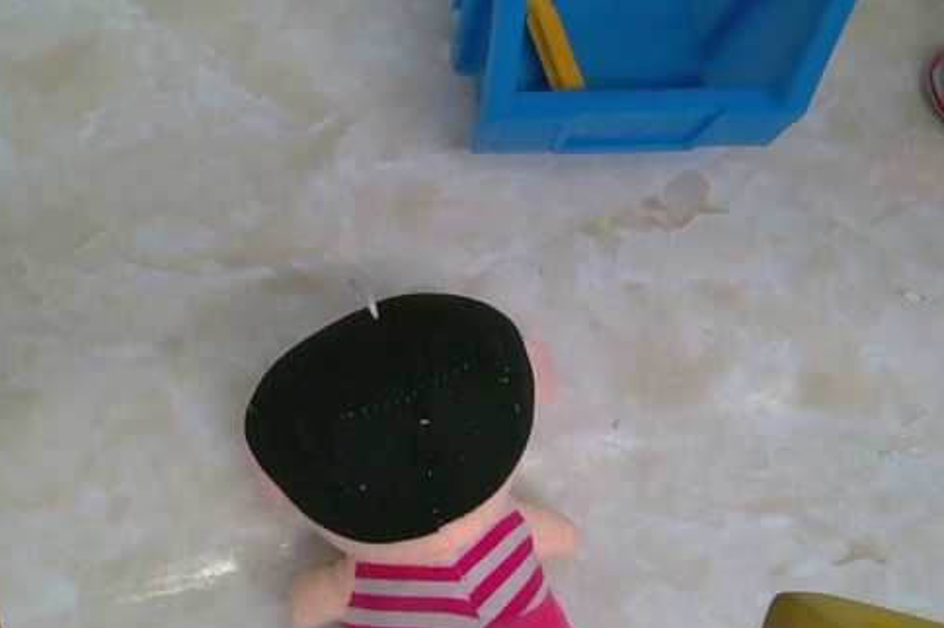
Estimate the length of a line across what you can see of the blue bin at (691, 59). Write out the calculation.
True size ~ 16.7 cm
Edge pixels: (459, 13), (849, 13)
Size in the image = 849 - 459 = 390 px
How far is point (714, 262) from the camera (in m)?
0.394
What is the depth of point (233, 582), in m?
0.344
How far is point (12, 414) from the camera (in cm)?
35.5
